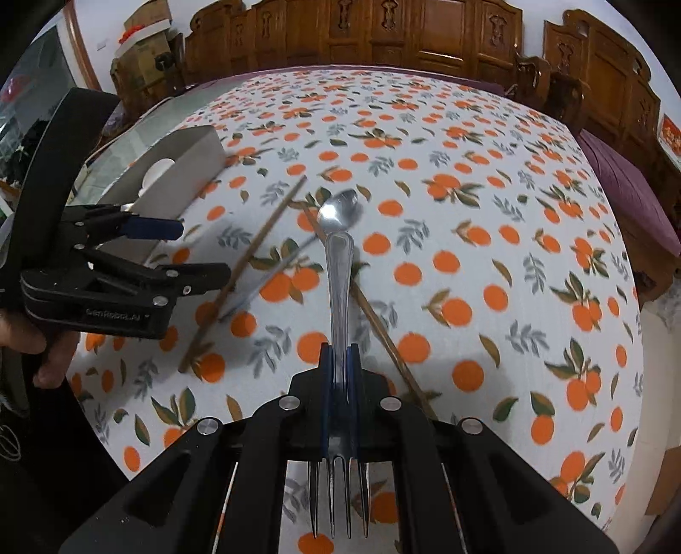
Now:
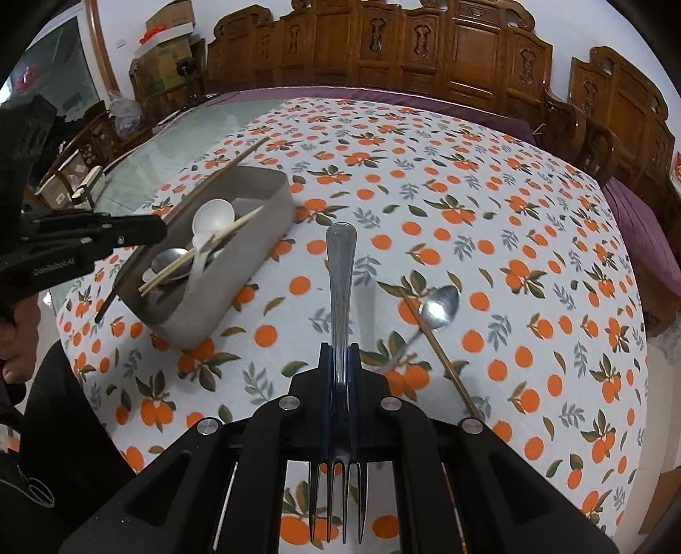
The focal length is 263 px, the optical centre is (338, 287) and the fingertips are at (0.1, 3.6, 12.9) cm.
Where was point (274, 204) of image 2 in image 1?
[198, 151]
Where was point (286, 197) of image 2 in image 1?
[212, 144]
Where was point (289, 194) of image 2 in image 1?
[220, 145]
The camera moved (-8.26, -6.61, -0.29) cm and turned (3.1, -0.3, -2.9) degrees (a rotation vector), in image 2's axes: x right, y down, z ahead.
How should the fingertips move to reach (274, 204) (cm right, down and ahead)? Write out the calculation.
Same point in image 1: (198, 151)
Lens distortion: too large to triangulate
Depth ≈ 24.5 cm
Right of the camera ≈ -6.3 cm
Down from the camera ≈ -8.2 cm
From the fingertips = (right, down, depth) − fingertips = (-6.3, -8.2, 24.5) − (0.1, 3.6, 12.9) = (-6.4, -11.8, 11.6) cm
Is that point where the fingertips would close? no
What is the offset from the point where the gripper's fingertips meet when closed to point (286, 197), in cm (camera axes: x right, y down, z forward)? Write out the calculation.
Same point in image 1: (212, 144)
Lens distortion: too large to triangulate
Depth ≈ 25.8 cm
Right of the camera ≈ -5.4 cm
Down from the camera ≈ -9.4 cm
From the fingertips = (right, down, depth) − fingertips = (-5.4, -9.4, 25.8) − (0.1, 3.6, 12.9) = (-5.5, -13.0, 12.9) cm
Is that point where the fingertips would close? no
